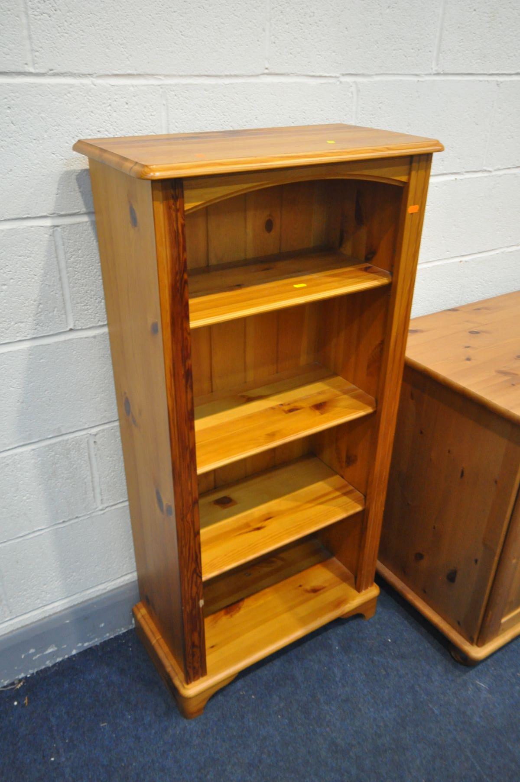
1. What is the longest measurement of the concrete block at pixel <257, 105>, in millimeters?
close to 410 mm
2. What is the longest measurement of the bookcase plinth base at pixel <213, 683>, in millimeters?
close to 545 mm
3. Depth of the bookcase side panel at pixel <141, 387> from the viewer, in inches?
The depth is 71.8 in.
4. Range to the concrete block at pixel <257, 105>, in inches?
Approximately 76.0 in.
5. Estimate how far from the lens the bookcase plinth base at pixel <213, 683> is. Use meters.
The bookcase plinth base at pixel <213, 683> sits about 2.079 m away.
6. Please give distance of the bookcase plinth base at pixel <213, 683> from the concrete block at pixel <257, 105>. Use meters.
About 1.368 m, straight-line.
